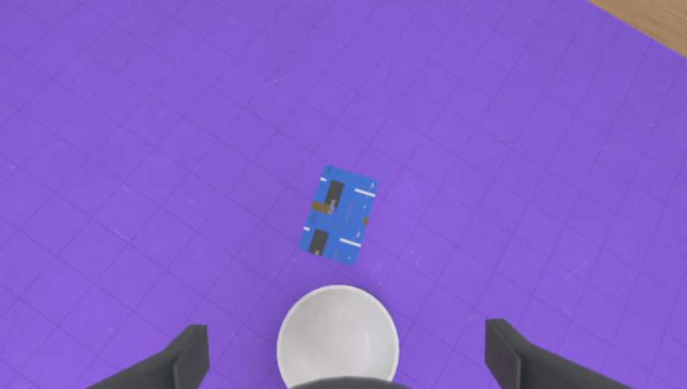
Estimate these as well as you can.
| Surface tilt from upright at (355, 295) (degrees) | 36 |
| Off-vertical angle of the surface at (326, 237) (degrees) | 90 |
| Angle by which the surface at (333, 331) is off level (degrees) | 0 |
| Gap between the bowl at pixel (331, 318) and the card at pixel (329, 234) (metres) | 0.029 |
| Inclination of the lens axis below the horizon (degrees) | 71 |
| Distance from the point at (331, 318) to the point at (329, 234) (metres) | 0.074 |
